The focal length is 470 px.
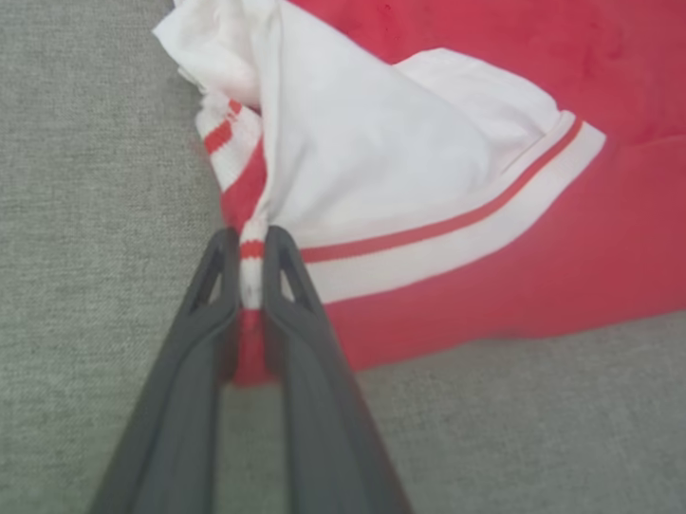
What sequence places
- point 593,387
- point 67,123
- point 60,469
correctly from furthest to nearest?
point 593,387, point 67,123, point 60,469

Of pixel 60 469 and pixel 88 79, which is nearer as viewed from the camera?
pixel 60 469

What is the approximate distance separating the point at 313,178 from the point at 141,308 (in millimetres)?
63

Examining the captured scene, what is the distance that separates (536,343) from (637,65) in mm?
148

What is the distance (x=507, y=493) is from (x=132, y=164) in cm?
15.4

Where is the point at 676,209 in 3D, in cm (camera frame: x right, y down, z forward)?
(12.6, -1.9, 19.4)

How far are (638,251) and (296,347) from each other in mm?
156

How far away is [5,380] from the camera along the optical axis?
115mm

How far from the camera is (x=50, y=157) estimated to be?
13.9 cm

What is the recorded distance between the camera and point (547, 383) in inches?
6.43

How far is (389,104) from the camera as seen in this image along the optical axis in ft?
0.461

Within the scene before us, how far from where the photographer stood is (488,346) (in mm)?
161

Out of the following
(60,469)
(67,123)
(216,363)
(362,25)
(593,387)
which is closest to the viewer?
(216,363)

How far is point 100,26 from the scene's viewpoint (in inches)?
6.55

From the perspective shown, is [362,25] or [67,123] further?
[362,25]

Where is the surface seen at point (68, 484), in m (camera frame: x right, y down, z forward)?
(-0.069, 0.058, 0.114)

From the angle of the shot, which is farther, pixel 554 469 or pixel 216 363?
pixel 554 469

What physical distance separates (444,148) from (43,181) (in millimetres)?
128

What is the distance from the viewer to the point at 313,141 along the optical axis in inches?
4.97

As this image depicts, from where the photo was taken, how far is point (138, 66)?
163 millimetres

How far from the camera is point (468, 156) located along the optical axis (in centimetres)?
15.2

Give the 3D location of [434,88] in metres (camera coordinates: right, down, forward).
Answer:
(0.034, -0.064, 0.178)

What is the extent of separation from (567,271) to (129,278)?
0.142 meters
